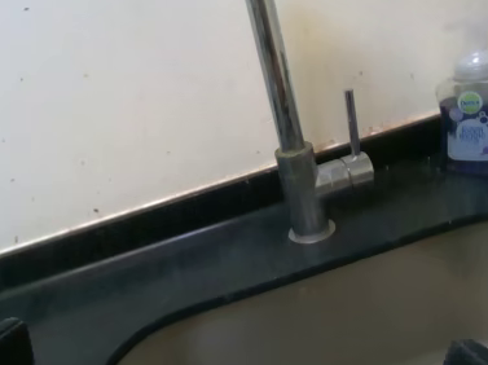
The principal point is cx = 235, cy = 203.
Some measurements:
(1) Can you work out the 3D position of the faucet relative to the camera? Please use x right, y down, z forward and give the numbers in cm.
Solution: [3.5, -9.3, 36.8]
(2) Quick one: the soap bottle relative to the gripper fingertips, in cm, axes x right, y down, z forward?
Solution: [24.1, -12.1, 31.2]
